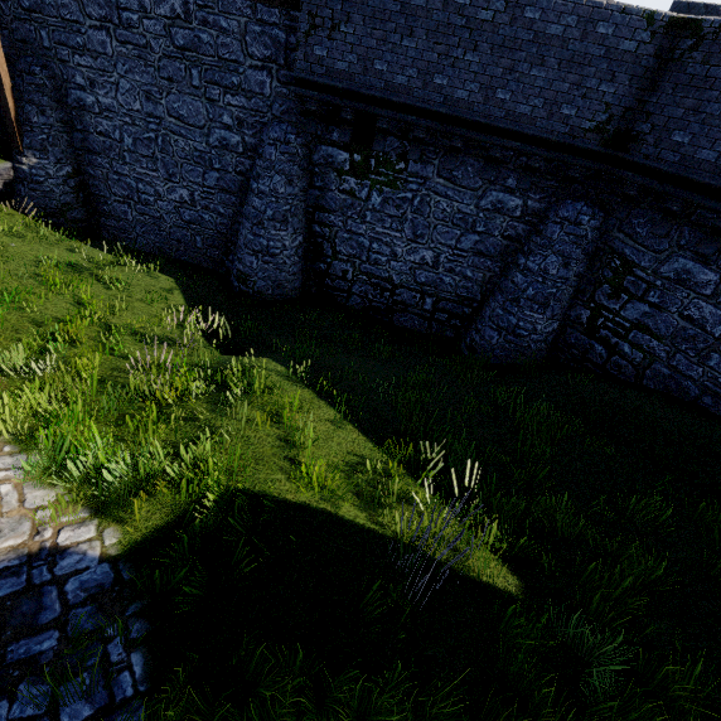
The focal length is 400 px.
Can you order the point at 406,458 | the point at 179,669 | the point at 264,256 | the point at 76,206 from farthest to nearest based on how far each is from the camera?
the point at 76,206
the point at 264,256
the point at 406,458
the point at 179,669

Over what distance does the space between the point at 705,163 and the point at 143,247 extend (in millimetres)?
16553

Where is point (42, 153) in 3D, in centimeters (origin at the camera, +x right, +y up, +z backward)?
(-1040, 676, -1253)

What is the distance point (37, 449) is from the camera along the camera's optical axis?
17.2 feet

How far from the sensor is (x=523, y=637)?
4470mm

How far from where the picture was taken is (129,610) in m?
3.94

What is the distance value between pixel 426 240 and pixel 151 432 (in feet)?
31.0

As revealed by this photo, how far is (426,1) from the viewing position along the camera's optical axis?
877cm

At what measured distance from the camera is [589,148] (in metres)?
9.57

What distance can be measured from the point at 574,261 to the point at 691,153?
9.94ft

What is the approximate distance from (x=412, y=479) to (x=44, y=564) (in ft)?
15.5

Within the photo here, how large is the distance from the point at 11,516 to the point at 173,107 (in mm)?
12057

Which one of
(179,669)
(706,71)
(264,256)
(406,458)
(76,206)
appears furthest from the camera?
(76,206)

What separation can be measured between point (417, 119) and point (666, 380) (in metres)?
8.86

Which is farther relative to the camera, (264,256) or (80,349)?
(264,256)

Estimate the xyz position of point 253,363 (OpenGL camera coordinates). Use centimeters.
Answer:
(-229, -6, -853)

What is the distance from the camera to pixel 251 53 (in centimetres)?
1051

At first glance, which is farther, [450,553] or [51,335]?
[51,335]

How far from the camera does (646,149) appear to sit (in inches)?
355

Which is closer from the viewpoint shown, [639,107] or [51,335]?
[51,335]

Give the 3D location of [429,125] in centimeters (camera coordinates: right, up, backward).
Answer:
(173, 599, -1015)

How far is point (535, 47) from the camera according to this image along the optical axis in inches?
347

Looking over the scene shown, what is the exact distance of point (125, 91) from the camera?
11.8 metres
